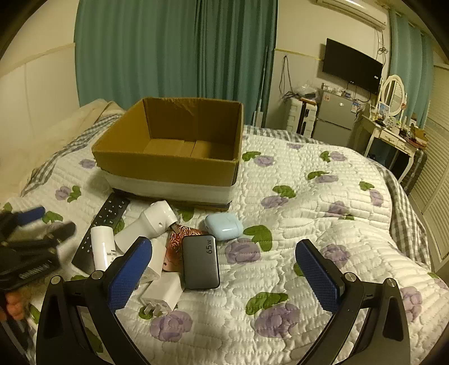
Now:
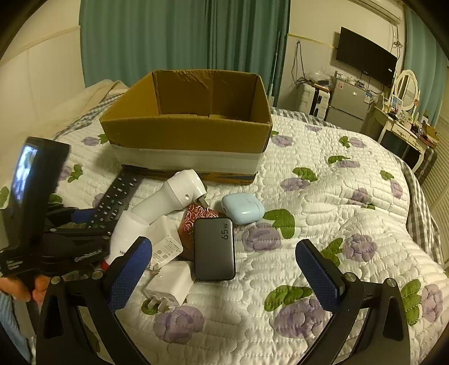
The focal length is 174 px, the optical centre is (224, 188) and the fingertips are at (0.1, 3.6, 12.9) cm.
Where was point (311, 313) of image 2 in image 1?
[287, 316]
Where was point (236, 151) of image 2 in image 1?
[209, 184]
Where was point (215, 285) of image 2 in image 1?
[202, 293]
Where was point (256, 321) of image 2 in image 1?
[239, 324]
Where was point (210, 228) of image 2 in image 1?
[196, 244]
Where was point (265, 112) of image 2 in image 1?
[237, 145]
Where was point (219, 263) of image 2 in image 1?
[205, 274]
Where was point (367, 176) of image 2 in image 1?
[344, 189]
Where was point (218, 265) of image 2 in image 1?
[204, 276]
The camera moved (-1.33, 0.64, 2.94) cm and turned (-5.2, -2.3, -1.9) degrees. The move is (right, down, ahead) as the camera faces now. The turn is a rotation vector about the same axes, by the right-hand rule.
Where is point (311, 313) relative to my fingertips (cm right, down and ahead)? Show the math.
Match in image 1: (287, 316)
Lens distortion: too large to triangulate
Depth ≈ 11.2 cm
Right of the camera ≈ 7.9 cm
Down from the camera ≈ 11.4 cm
Offset = (right, down, depth) − fingertips = (7.9, 11.4, 11.2) − (0.1, 3.6, 12.9) = (7.8, 7.8, -1.7) cm
Between the fingers? no
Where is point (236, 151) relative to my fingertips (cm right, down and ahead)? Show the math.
Match in image 1: (209, 184)
Lens distortion: too large to triangulate
Depth ≈ 19.7 cm
Right of the camera = (x − centre x) × depth / focal length = (236 − 224) × 19.7 / 174 = 1.4 cm
Down from the camera = (y − centre y) × depth / focal length = (151 − 188) × 19.7 / 174 = -4.2 cm
Offset = (right, down, depth) − fingertips = (1.4, -4.2, 19.7) − (0.1, 3.6, 12.9) = (1.3, -7.8, 6.8) cm
Between the fingers? no
